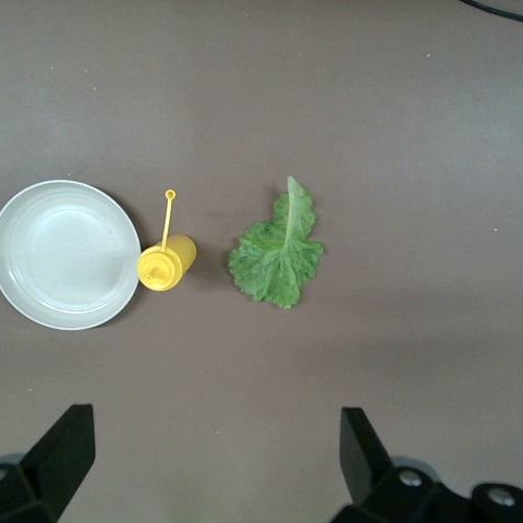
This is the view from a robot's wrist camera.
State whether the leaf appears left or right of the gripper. right
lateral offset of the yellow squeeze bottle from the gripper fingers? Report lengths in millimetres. left: 71 mm
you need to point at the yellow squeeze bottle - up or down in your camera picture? up
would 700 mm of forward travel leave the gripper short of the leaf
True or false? false
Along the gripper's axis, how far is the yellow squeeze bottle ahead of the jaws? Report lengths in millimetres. around 265 mm
